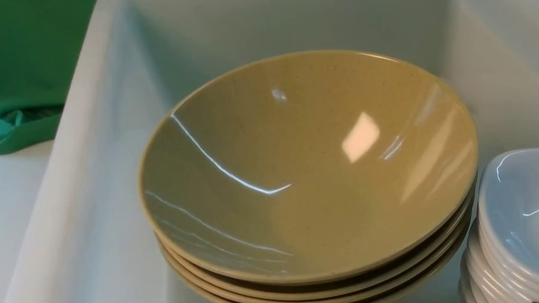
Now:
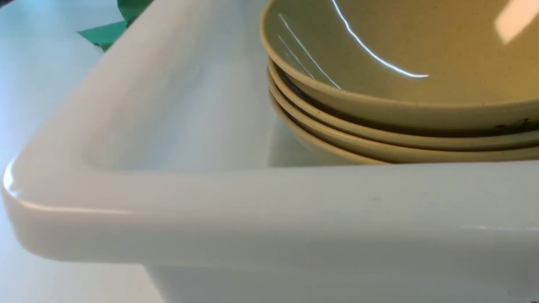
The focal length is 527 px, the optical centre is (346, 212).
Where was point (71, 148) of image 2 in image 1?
out of view
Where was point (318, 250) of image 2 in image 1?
out of view
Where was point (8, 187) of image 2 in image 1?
out of view
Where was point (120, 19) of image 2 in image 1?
out of view
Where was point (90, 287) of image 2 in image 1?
out of view
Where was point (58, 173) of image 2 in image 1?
out of view
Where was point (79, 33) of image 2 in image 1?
out of view
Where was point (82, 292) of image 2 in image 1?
out of view
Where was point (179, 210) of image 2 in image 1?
out of view
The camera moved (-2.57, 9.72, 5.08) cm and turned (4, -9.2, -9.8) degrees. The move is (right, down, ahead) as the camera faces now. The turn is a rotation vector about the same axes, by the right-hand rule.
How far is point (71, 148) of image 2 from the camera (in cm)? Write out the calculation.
Same point in image 1: out of view, so can't triangulate
Depth ≈ 15.7 cm
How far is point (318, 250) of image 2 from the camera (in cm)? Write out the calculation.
Same point in image 1: out of view, so can't triangulate
Depth ≈ 13.2 cm
